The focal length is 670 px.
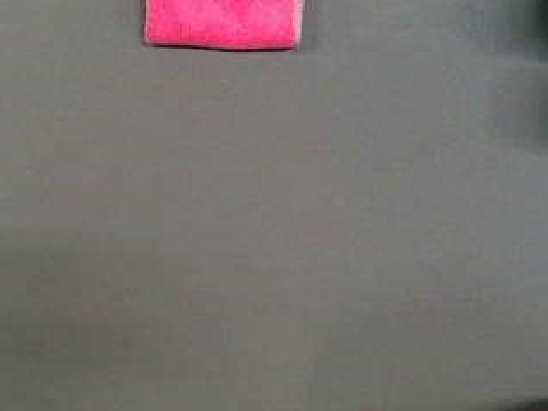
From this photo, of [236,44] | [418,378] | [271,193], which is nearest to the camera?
[236,44]

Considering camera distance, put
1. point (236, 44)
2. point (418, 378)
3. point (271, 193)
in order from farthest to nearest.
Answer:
point (418, 378) → point (271, 193) → point (236, 44)

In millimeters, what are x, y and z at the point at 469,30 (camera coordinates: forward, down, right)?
(542, -133, 146)

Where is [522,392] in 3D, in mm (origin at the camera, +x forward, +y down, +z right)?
(603, 160, 208)

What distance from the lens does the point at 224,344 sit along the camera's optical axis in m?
0.581

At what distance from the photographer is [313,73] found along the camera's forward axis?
21.28 inches

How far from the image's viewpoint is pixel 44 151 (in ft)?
1.770

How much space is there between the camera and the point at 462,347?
1.944 feet

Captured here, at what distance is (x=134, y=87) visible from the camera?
1.751ft

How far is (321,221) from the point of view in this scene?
0.565 metres

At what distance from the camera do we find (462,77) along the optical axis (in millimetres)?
549

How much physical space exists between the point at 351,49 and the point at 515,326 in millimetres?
268

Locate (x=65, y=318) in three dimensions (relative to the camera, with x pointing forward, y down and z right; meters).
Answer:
(0.569, 0.099, -0.184)

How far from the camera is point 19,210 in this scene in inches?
21.58

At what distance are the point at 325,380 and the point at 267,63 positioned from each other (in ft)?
0.900

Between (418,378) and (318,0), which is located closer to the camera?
(318,0)

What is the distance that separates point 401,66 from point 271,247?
17.5 cm

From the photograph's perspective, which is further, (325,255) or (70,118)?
(325,255)

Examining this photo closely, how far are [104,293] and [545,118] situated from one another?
1.254 feet

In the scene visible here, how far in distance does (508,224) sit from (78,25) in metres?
0.381

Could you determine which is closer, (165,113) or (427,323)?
(165,113)

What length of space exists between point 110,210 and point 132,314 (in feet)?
0.308

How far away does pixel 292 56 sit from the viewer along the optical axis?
1.761ft
